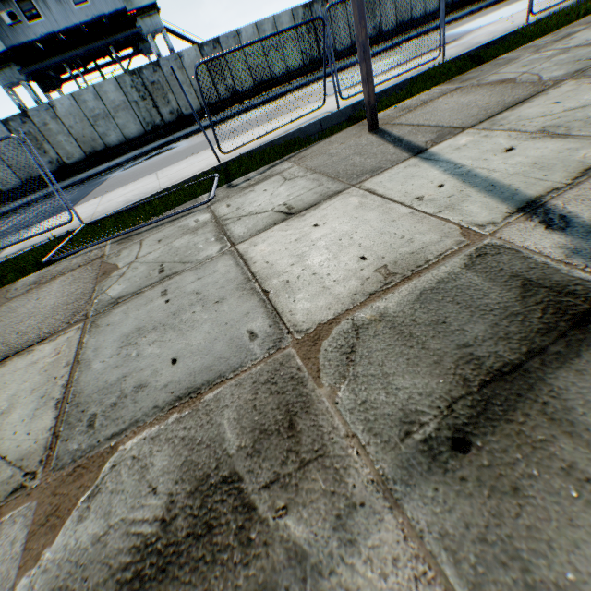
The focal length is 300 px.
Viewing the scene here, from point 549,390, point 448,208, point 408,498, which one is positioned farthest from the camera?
point 448,208

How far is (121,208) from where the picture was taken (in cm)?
750

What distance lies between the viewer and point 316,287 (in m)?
2.72

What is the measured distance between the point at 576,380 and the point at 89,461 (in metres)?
3.01

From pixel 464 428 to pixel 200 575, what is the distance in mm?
1458

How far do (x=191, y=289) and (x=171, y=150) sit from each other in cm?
1371

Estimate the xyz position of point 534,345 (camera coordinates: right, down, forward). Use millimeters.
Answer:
(1383, 292, 1712)

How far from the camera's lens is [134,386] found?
2.47 meters

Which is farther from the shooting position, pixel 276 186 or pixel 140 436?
pixel 276 186

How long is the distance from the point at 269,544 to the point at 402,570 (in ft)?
1.94

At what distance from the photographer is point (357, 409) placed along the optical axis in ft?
5.73

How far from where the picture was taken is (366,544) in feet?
4.23

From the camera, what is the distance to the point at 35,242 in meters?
7.56

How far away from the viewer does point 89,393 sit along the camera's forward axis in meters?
2.58

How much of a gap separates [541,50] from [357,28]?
4.85 m

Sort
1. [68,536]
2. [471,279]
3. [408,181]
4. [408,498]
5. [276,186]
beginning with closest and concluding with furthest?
[408,498] < [68,536] < [471,279] < [408,181] < [276,186]

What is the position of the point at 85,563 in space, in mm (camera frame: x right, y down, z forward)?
(-1116, 1426, 1570)

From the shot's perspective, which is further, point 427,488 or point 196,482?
point 196,482

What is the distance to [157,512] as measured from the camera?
5.42ft

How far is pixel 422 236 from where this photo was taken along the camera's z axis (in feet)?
9.21

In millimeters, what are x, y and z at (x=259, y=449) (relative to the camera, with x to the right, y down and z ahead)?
(-216, 910, 1749)

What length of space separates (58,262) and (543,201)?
7.43 m

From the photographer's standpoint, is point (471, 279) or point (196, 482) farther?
point (471, 279)
